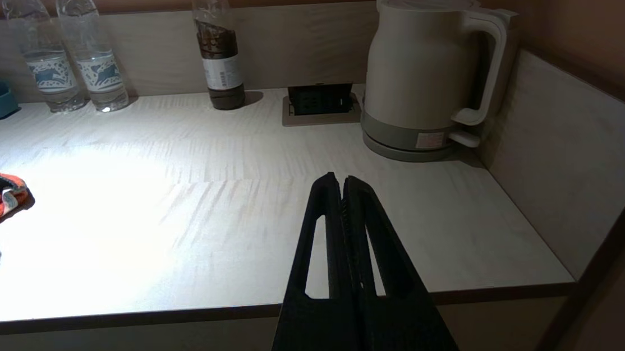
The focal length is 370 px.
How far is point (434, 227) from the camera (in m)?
0.400
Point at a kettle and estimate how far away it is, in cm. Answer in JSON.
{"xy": [417, 115], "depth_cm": 45.6}
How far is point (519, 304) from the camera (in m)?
0.348
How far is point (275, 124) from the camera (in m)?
0.604
